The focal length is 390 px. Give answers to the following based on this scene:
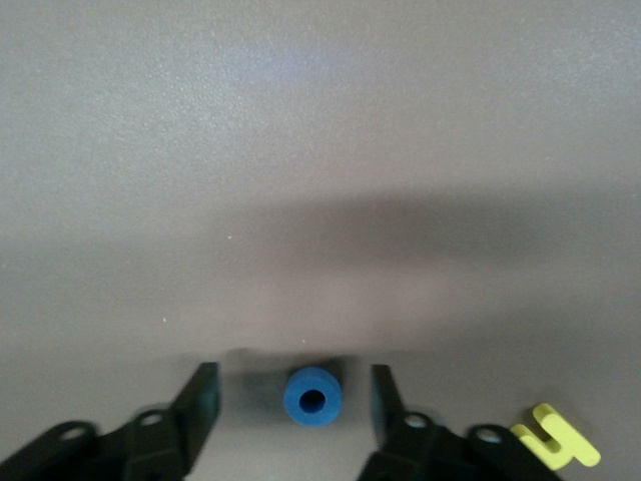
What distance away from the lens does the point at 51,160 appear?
155 millimetres

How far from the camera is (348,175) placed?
0.502 ft

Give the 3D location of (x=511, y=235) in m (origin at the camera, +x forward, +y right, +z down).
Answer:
(0.156, 0.076, -0.002)

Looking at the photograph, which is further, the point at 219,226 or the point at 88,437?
the point at 219,226

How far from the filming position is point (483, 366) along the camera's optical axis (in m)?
0.167

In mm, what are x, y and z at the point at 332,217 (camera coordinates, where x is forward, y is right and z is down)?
(156, 4, -10)

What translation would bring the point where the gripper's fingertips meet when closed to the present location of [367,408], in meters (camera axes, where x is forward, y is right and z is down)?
(0.009, 0.031, 0.015)

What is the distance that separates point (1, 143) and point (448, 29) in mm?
180

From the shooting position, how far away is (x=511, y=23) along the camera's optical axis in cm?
14.0

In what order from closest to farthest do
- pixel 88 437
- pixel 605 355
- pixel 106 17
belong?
pixel 88 437 < pixel 106 17 < pixel 605 355

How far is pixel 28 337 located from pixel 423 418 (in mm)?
171

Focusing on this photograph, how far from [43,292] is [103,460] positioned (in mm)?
96

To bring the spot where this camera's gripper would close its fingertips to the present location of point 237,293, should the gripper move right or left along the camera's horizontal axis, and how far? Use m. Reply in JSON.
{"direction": "left", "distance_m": 0.025}

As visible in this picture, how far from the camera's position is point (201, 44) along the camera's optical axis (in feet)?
0.475

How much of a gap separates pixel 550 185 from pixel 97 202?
0.598 feet

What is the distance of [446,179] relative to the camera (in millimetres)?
152

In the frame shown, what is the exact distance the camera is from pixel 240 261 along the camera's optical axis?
161 millimetres

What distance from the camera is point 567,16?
0.456 ft

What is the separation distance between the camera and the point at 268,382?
17.2cm

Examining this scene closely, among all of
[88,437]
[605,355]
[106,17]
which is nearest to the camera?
[88,437]

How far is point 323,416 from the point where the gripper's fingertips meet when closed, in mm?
18

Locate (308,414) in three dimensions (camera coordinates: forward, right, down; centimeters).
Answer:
(16.4, -0.6, 7.3)

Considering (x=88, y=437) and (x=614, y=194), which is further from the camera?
(x=614, y=194)

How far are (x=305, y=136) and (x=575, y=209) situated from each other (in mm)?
111

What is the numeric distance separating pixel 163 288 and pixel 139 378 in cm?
4.5

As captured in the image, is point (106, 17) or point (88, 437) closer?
point (88, 437)

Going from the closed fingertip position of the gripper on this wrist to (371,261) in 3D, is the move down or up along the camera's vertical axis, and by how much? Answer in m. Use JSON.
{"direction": "up", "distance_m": 0.052}
